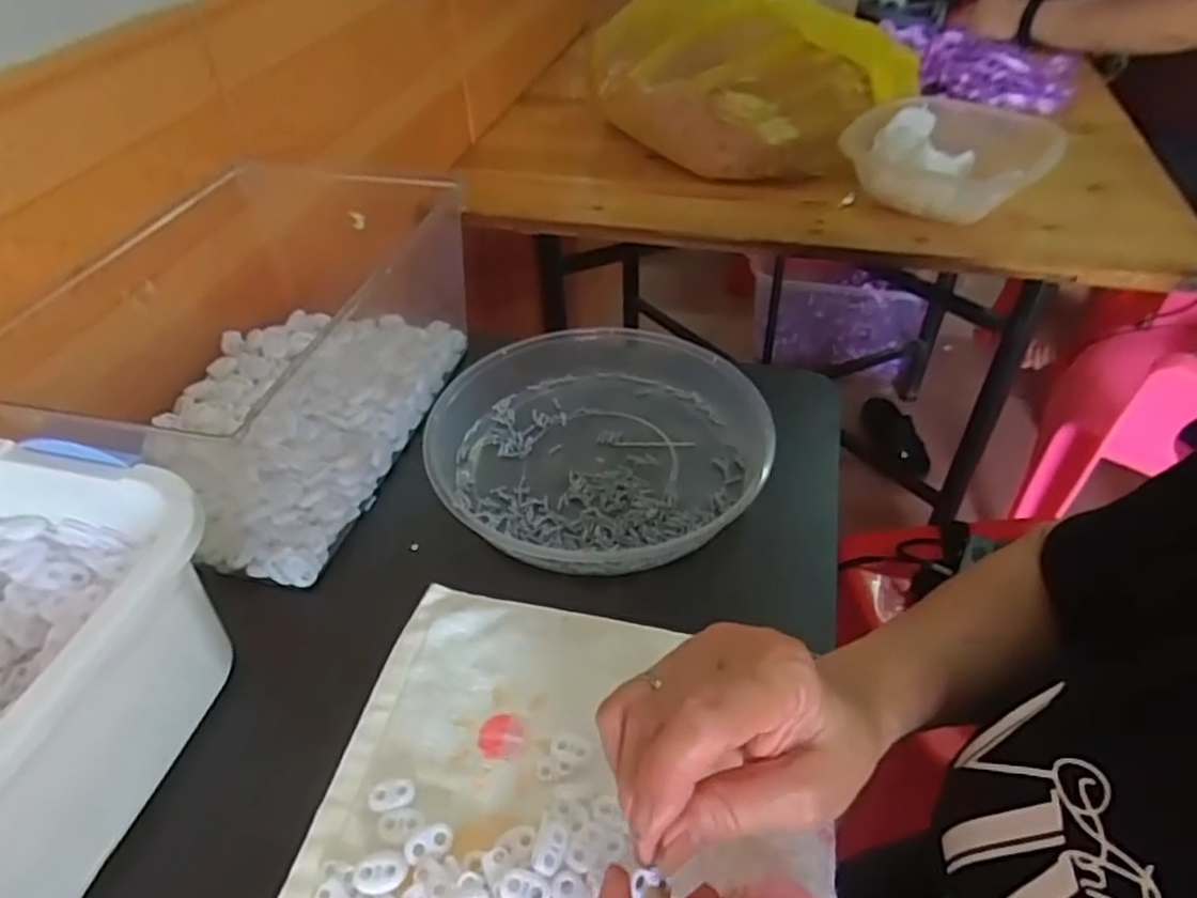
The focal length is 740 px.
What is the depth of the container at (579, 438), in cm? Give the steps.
Opposite edges: (422, 447), (776, 447)
Physical size ~ 25.0 cm
Apparent size = 776 - 422 = 354 px
Distance from the camera = focal length * physical size / apparent size = 740 * 25.0 / 354 = 52.3 cm
